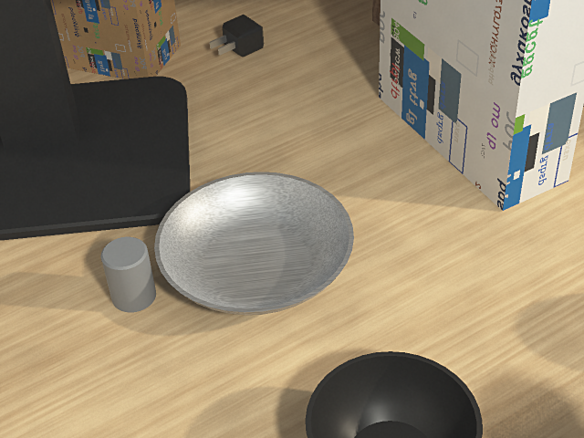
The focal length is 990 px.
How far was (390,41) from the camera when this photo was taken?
0.732 metres

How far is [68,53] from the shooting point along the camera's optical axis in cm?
82.0

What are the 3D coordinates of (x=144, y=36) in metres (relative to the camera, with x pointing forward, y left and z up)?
(0.783, 0.117, 0.145)

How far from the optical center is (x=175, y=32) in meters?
0.834

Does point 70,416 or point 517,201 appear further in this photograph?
point 517,201

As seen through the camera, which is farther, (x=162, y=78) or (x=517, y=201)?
(x=162, y=78)

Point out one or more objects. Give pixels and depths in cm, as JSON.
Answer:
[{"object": "bowl", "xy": [254, 243], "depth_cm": 66.4}, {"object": "cylinder", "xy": [129, 274], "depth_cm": 60.4}]

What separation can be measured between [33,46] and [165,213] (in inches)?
5.80

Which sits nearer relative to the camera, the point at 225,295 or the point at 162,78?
the point at 225,295

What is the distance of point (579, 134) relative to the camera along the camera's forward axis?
0.738m

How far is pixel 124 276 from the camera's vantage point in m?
0.605

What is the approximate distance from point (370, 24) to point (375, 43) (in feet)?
0.099

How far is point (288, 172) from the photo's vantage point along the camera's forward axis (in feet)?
2.367

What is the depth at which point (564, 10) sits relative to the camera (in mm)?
587

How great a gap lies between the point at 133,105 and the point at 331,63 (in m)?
0.169

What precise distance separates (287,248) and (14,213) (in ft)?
0.638

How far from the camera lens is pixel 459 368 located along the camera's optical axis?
58.6 cm

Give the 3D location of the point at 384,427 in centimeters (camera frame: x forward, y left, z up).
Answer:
(55.3, -5.2, -11.7)
